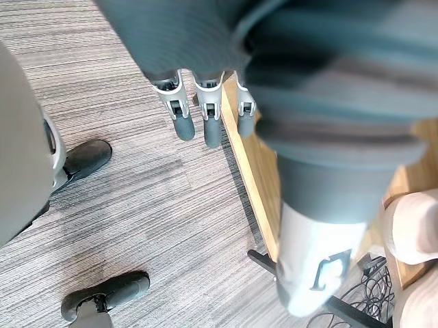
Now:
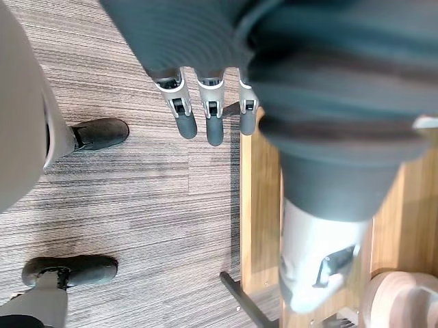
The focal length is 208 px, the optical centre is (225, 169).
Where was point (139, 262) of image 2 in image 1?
[168, 266]
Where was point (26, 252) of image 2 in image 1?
[58, 292]
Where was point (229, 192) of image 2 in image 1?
[230, 175]
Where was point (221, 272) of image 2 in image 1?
[248, 251]
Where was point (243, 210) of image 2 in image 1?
[249, 188]
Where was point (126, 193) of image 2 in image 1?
[132, 207]
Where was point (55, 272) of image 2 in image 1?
[92, 301]
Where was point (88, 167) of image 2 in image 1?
[86, 195]
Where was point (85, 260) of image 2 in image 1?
[116, 281]
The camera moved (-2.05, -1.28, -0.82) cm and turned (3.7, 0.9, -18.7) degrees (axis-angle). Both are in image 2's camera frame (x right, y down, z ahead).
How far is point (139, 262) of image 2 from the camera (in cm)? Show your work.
In image 1: (168, 266)
Lens distortion: small
Corrected for the turn = (168, 266) rotated by (-3.7, -0.9, 18.7) degrees = (131, 258)
Disparity in x = 131 − 139 = -8 px, too small to triangulate
Depth by eye ≈ 57.1 cm
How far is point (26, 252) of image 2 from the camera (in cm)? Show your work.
In image 1: (58, 292)
Lens distortion: small
Corrected for the turn = (58, 292) rotated by (-3.7, -0.9, 18.7) degrees = (13, 248)
Disparity in x = 13 − 26 = -13 px
Pixels from centre = 13 − 225 = -212 px
Depth = (focal length × move right − pixels from centre × move ahead) / disparity = (208 × (-2.05) − (-212) × (-0.82)) / (-13) = (-426.4 − 173.84) / (-13) = -600.24 / (-13) = 46.2 cm
